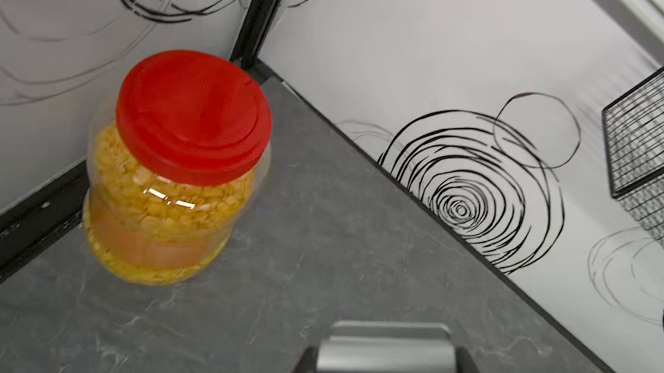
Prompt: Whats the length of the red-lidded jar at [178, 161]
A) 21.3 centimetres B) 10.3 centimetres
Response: A

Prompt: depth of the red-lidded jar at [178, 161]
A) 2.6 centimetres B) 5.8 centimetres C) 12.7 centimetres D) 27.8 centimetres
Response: D

